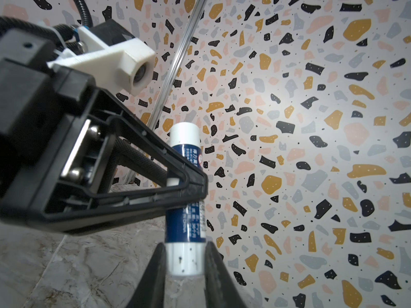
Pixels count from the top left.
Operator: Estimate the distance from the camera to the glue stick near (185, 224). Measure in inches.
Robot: Depth: 3.8 inches.
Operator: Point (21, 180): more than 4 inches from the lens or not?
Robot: no
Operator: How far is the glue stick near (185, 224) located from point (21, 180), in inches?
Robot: They're about 2.9 inches apart.
